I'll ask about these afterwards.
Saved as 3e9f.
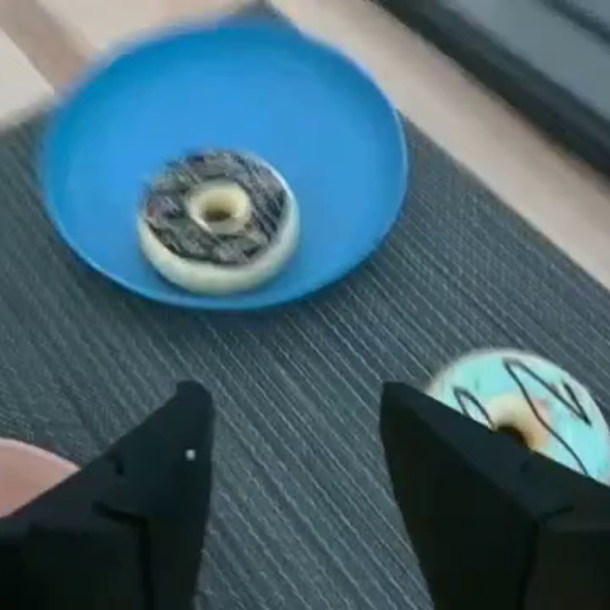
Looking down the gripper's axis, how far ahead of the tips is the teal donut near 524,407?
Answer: 115 mm.
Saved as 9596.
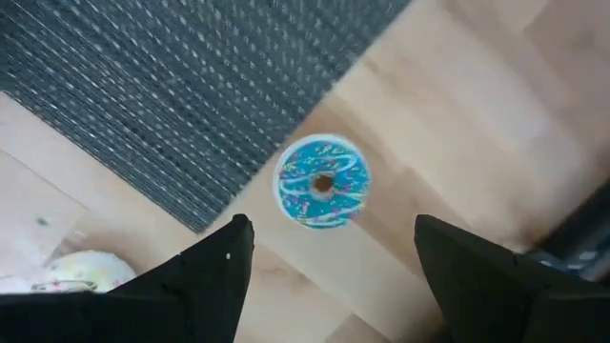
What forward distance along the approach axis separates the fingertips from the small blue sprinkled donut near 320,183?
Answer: 49 mm.
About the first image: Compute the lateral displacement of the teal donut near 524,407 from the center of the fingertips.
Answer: 110 mm to the right.
